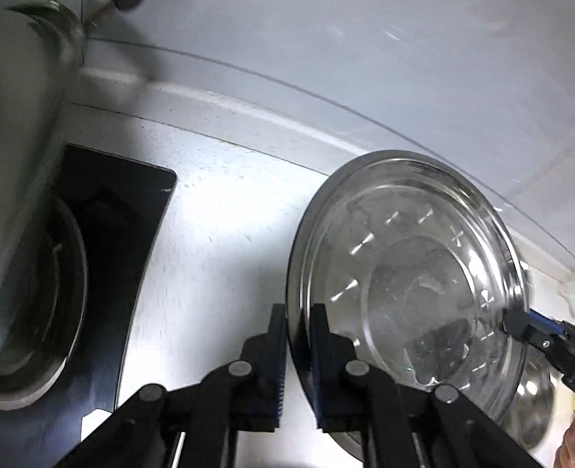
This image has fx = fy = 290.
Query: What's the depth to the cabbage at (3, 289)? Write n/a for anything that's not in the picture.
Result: n/a
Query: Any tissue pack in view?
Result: No
Query: Find a white counter. Give the pixel, then the depth in metres. Write n/a for anything that's not in the picture.
Result: (228, 219), 0.279 meters
Query: Checking: how far is point (452, 217) from my camera right now?
Result: Around 0.180 meters
Query: In this picture, how far from the camera is point (249, 5)?
Result: Around 0.201 meters
Query: Locate a steel plate with one point. Write n/a for anything that's not in the picture.
Result: (408, 276)
